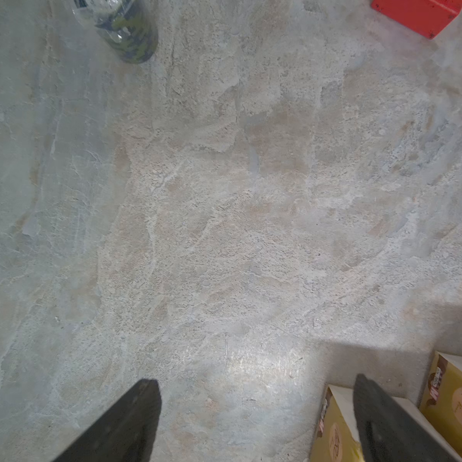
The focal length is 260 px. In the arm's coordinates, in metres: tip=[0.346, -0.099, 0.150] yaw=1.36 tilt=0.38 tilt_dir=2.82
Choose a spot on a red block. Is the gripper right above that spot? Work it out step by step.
Red block: at (426, 16)
Where the gripper would land: (253, 285)
Error right in the picture ≈ 0.132 m
Error up in the picture ≈ 0.197 m
Picture right, in the arm's axes = (cos(yaw), sin(yaw)) = (cos(1.36), sin(1.36)) = (0.209, 0.978)
Picture up, in the arm's axes = (-sin(yaw), cos(yaw)) = (-0.978, 0.209)
Move = error right × picture right + error up × picture up = 0.132 × (0.209, 0.978) + 0.197 × (-0.978, 0.209) = (-0.165, 0.170) m
Goal = tip + move = (0.346, -0.099) + (-0.165, 0.170) = (0.181, 0.071) m
Length of the move = √((-0.165)² + 0.170²) = 0.237 m
Lined up (within 0.02 m)? 0.237 ≥ 0.02, so no
